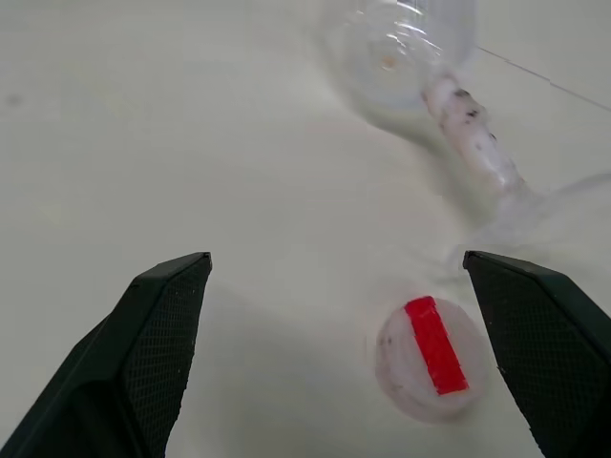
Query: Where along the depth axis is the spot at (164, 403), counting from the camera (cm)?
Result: 7.0 cm
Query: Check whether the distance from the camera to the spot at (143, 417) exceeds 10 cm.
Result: nope
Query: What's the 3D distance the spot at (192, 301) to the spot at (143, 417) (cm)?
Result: 2.9 cm
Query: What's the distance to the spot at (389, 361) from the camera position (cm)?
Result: 12.6 cm
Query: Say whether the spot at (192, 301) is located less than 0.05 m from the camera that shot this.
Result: nope
